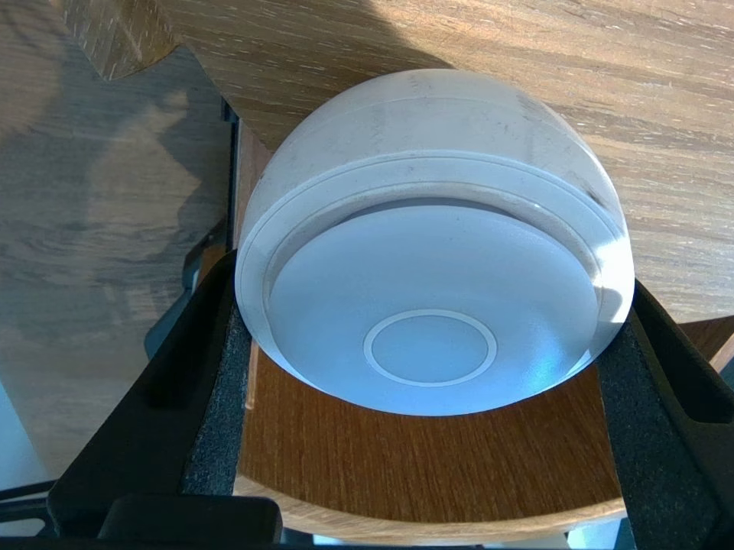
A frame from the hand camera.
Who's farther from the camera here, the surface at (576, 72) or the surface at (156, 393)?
the surface at (576, 72)

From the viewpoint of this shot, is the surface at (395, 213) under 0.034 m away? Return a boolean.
false

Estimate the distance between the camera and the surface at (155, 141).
0.72 m

